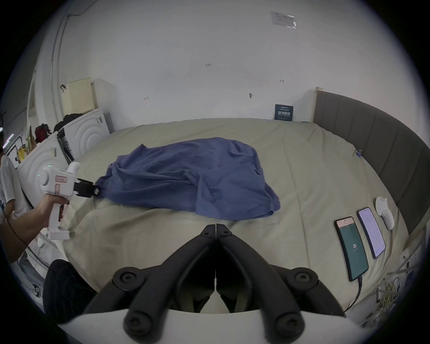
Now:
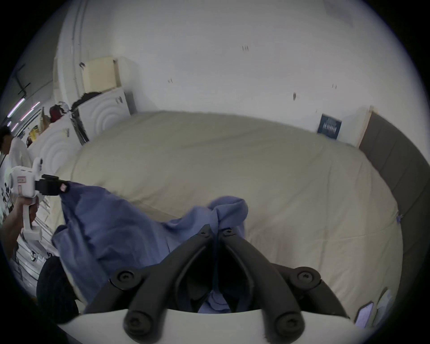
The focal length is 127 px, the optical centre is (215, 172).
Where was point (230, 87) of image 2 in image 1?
[198, 97]
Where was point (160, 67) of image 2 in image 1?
[136, 86]
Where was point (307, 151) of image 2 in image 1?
[265, 130]
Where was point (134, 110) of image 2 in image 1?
[113, 129]
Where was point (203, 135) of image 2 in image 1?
[185, 134]
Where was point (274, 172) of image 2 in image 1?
[242, 143]
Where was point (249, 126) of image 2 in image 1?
[218, 124]
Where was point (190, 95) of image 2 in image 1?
[165, 109]
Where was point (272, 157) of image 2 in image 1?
[239, 137]
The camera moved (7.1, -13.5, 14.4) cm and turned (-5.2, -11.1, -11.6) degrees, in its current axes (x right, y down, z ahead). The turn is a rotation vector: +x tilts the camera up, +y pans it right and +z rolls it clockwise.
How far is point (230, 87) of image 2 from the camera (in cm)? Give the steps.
Same point in image 1: (198, 97)
Lens distortion: too large to triangulate
Depth by eye: about 75.2 cm
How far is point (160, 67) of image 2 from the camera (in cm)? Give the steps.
Same point in image 1: (136, 86)
Lens distortion: too large to triangulate
Depth by eye: about 78.8 cm
